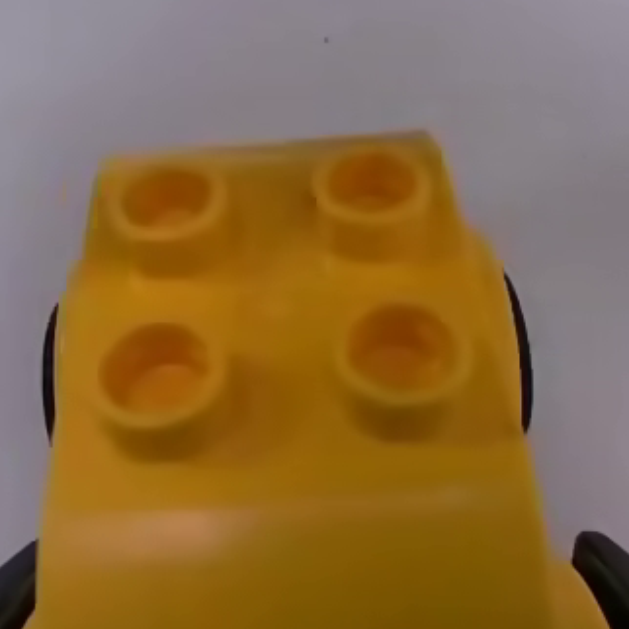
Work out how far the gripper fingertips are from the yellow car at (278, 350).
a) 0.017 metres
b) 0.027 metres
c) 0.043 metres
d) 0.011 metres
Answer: c) 0.043 metres
